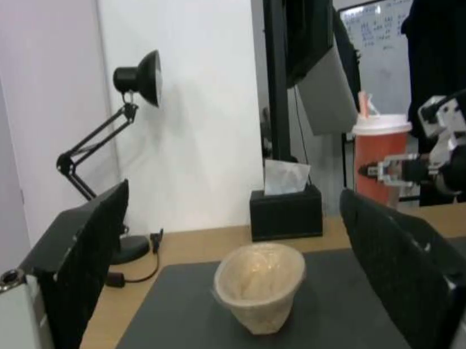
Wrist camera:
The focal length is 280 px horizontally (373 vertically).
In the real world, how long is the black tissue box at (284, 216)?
19.5 cm
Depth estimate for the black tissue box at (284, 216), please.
78.5 cm
